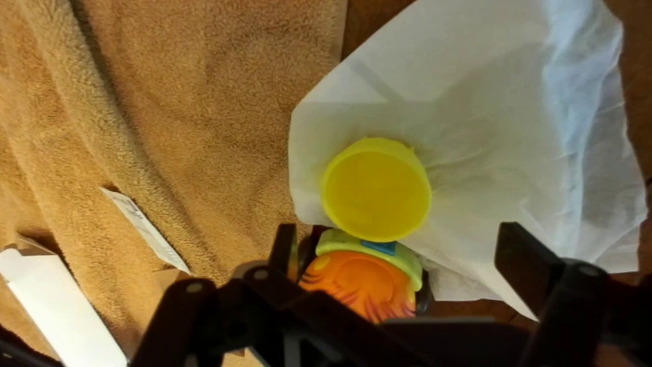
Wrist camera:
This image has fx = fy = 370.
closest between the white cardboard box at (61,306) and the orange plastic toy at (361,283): orange plastic toy
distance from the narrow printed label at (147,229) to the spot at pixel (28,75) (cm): 12.8
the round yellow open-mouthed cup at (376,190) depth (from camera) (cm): 20.4
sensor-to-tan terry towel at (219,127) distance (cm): 24.2
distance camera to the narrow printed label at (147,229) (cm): 28.3
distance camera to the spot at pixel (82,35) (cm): 22.1
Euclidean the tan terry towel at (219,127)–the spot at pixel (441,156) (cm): 14.0
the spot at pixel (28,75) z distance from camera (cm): 24.7
